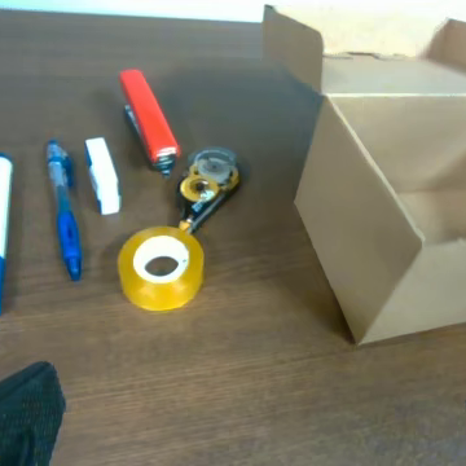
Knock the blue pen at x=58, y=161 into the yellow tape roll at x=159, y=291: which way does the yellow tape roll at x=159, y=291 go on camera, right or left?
Right

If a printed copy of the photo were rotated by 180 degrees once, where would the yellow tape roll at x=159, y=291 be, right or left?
Right

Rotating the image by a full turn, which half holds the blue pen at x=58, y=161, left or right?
Left

